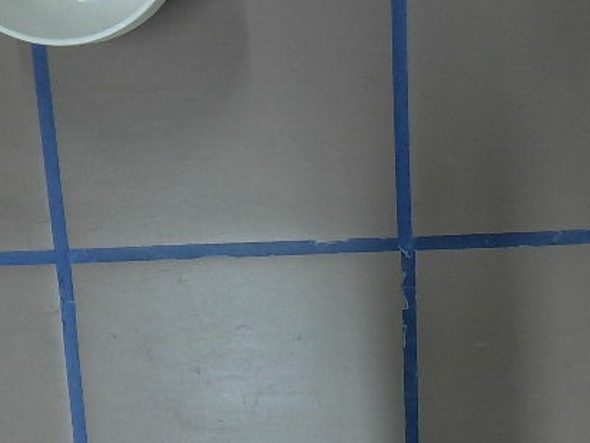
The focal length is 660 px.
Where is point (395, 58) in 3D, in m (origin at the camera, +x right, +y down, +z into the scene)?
(0.068, -0.109, 0.450)

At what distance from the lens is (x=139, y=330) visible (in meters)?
0.478

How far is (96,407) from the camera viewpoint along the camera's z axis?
19.11 inches

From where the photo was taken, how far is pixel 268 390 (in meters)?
0.475

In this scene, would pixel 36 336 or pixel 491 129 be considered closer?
pixel 491 129

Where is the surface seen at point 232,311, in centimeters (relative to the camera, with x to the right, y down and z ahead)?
(-4.4, 6.4, 47.2)

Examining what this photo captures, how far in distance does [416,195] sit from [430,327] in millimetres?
94

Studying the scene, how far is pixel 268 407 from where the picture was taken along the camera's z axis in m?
0.476

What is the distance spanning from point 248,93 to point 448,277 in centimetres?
18.7

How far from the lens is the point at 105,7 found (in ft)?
1.505

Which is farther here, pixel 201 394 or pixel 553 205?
pixel 201 394

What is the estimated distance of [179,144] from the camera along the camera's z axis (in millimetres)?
466

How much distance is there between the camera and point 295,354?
0.471 m

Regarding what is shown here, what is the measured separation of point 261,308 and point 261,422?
8.4cm

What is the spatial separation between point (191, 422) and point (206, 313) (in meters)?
0.082

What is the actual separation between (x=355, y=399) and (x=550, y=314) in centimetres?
15.2

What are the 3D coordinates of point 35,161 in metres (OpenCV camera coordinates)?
(-0.177, -0.040, 0.474)

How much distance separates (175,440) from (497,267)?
0.866ft

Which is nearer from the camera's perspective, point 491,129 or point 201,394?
point 491,129

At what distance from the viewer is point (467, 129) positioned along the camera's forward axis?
0.450m

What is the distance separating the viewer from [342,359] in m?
0.469
